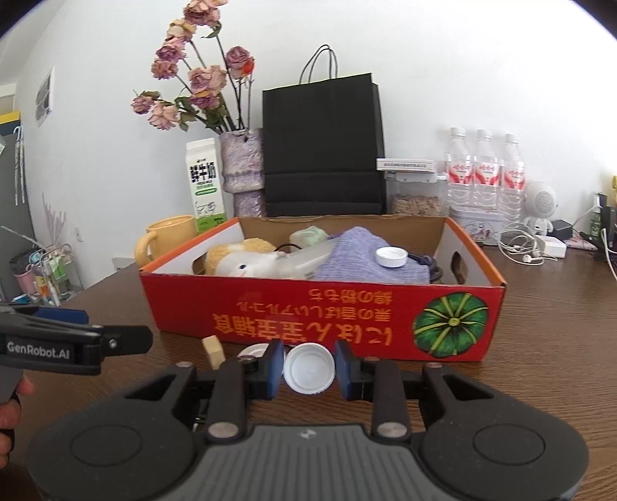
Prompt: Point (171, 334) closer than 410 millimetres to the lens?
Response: yes

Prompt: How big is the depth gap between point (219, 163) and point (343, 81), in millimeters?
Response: 152 millimetres

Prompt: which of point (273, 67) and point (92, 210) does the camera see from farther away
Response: point (92, 210)

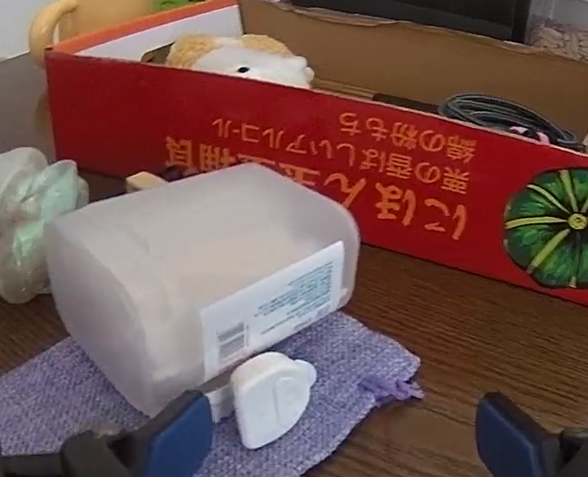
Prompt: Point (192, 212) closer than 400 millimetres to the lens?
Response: yes

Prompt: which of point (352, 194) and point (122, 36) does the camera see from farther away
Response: point (122, 36)

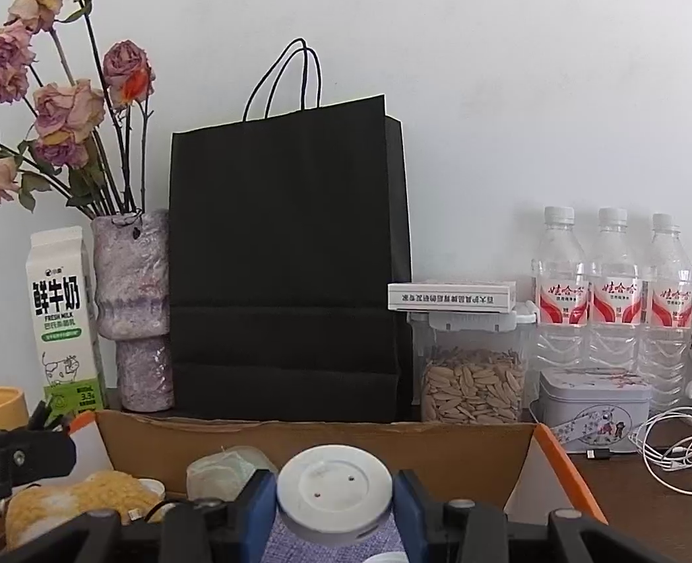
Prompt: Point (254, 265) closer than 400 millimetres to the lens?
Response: no

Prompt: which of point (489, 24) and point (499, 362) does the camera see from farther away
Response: point (489, 24)

